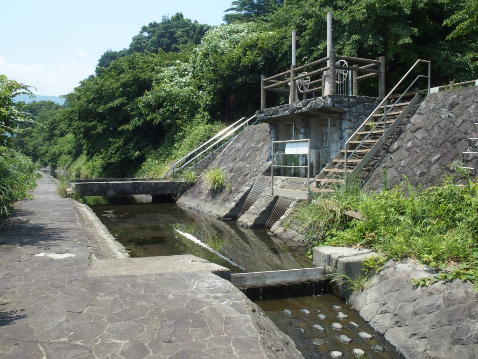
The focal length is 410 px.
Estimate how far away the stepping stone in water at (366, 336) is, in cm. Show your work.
Opposite edges: (358, 333), (372, 337)
True size ≈ 19.3 cm
Size in the image = √((372 − 358)² + (337 − 333)²) = 15 px
Distance = focal length × true size / size in the image = 410 × 19.3 / 15 = 527.5 cm
